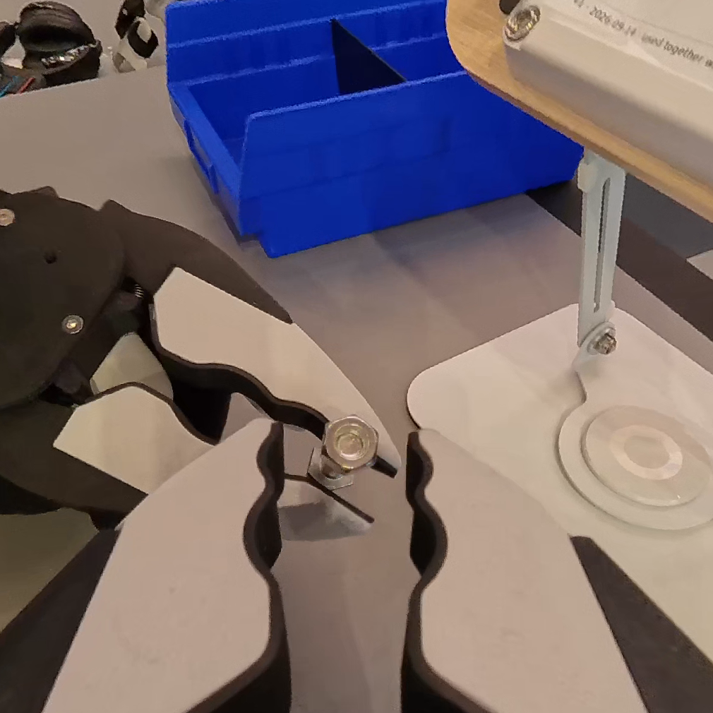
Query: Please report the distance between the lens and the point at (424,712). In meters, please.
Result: The point at (424,712) sits about 0.066 meters away.
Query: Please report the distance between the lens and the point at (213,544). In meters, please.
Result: The point at (213,544) sits about 0.086 meters away.
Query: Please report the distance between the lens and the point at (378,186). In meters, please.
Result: The point at (378,186) sits about 0.430 meters away.
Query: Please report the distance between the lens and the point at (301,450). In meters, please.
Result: The point at (301,450) sits about 0.309 meters away.
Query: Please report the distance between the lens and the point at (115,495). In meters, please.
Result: The point at (115,495) sits about 0.152 meters away.
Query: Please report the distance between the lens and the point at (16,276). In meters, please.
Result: The point at (16,276) sits about 0.174 meters away.
